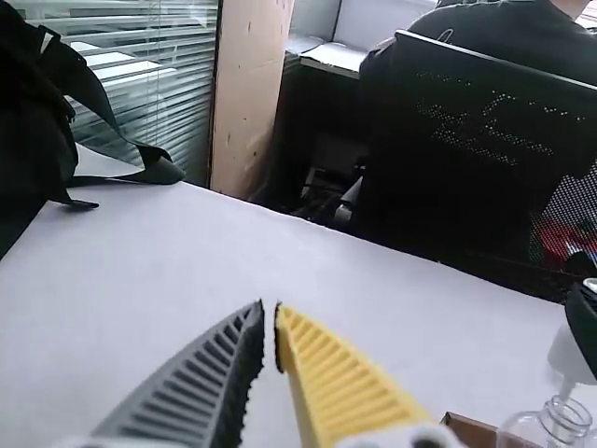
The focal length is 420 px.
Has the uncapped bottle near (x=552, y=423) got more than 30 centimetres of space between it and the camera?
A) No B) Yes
A
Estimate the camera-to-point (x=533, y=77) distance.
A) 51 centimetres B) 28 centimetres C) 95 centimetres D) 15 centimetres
A
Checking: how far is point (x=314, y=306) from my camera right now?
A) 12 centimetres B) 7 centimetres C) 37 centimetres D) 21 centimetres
C
